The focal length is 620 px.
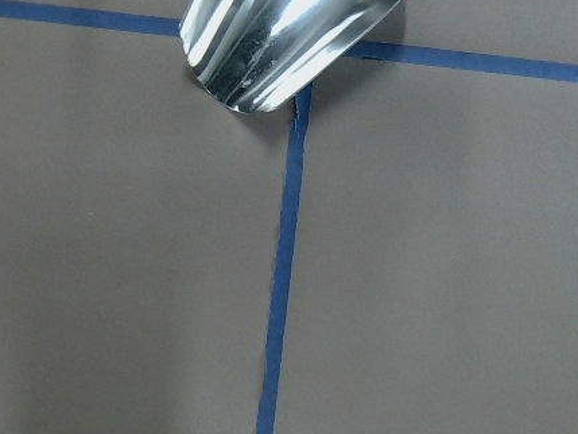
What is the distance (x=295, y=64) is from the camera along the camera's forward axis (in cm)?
33.9

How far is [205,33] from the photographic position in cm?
34.4

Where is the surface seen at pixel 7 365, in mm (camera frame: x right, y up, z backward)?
(-162, -86, -351)

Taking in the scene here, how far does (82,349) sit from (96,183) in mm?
96

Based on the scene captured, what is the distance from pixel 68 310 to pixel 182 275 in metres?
0.07

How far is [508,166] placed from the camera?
0.36 m

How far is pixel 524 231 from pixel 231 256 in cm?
17.0

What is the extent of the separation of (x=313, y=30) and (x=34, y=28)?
0.524 feet

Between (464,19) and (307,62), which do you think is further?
(464,19)

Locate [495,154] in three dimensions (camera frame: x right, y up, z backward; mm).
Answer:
(119, 36, -364)

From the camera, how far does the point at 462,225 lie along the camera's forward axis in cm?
36.3

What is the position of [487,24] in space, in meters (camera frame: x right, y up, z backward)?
(0.114, 0.110, -0.366)

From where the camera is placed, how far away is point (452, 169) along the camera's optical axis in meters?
0.36

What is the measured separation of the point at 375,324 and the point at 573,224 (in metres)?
0.13

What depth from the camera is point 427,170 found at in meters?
0.36

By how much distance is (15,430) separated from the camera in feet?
1.15

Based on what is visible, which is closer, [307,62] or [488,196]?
[307,62]

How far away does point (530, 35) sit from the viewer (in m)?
0.37

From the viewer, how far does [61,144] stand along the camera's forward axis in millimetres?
355

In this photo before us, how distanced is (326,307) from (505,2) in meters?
0.20
